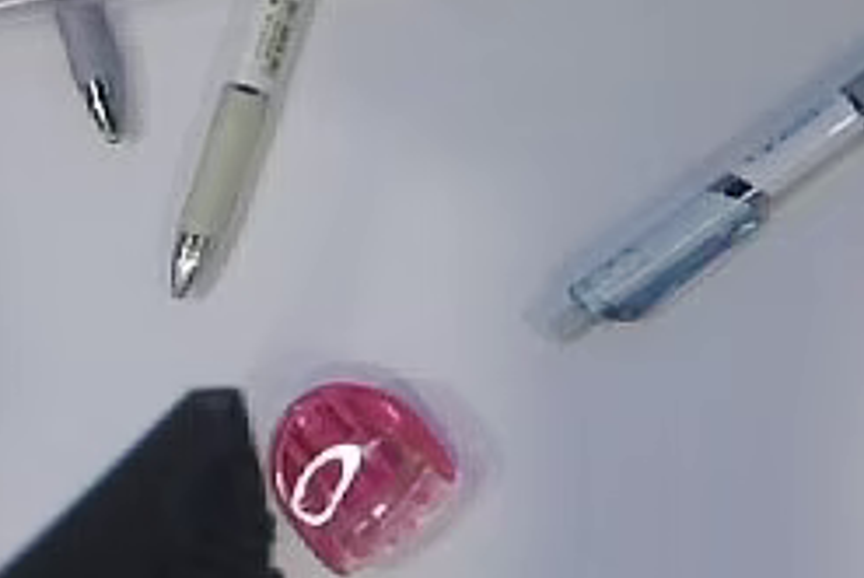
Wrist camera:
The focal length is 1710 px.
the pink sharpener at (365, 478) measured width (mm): 38
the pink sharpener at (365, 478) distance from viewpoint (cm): 40.0
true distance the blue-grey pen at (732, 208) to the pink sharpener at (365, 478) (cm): 10.7
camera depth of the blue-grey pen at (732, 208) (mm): 415
